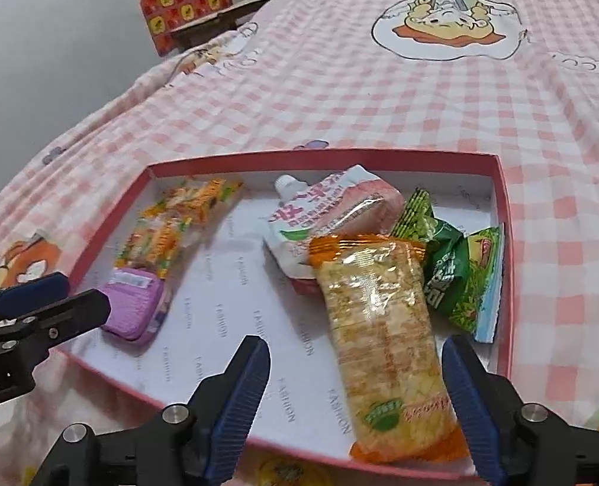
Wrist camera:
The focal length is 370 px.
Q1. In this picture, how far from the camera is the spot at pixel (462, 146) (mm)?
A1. 255

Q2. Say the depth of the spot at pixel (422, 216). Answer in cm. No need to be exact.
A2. 16

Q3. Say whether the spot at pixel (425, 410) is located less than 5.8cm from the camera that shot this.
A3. no

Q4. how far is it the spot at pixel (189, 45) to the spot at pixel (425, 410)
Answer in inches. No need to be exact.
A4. 92

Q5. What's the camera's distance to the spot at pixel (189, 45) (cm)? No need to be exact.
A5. 193

